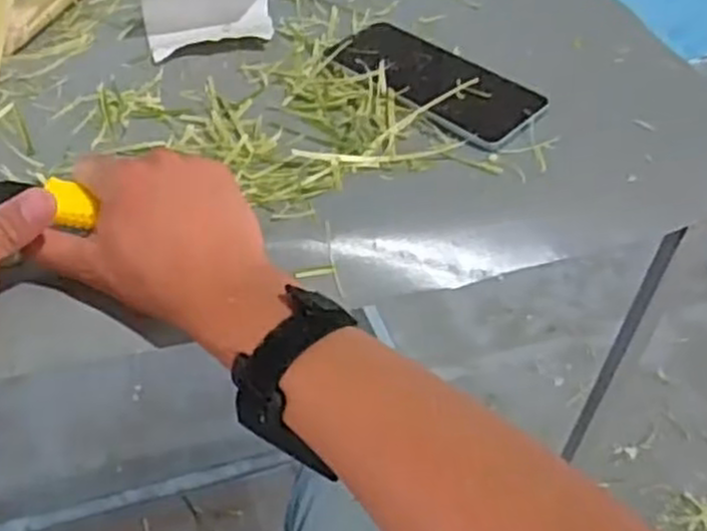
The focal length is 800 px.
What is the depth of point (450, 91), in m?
0.580
